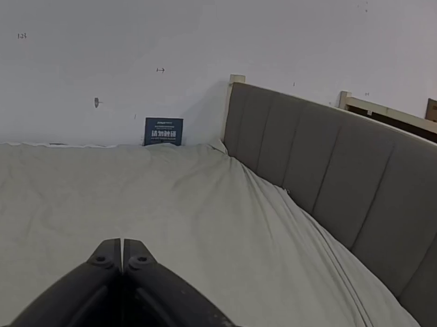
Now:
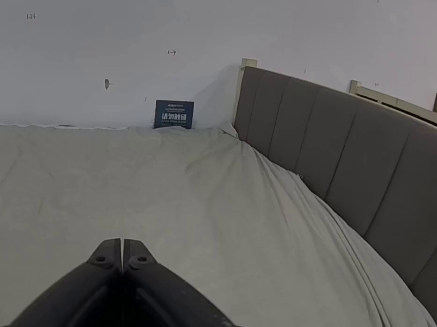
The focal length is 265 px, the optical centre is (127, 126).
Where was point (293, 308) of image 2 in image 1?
[277, 322]
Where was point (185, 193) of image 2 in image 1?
[172, 210]
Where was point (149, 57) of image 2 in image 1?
[138, 75]
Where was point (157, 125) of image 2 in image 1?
[147, 142]
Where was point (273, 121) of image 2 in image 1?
[260, 137]
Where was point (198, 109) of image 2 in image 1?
[187, 125]
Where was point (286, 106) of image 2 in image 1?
[273, 122]
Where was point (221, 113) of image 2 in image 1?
[210, 129]
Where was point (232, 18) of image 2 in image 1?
[220, 35]
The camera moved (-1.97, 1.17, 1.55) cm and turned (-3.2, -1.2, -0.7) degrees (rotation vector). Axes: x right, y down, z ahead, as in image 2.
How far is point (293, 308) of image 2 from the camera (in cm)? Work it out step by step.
In image 1: (277, 322)
Lens distortion: too large to triangulate
Depth: about 30.4 cm
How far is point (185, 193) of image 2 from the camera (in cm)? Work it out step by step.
In image 1: (172, 210)
Lens distortion: small
Without the rotation = (172, 210) rotated by (3.2, 1.2, 0.7) degrees = (176, 195)
Disparity in x = 176 - 185 = -9 px, too small to triangulate
Depth: about 63.1 cm
